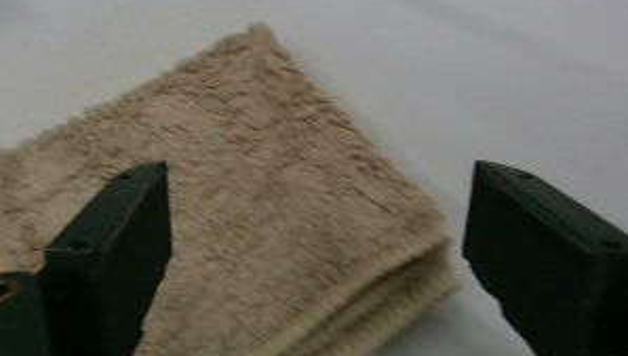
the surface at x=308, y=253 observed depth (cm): 13.1
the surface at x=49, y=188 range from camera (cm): 15.4
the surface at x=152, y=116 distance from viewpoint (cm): 16.9
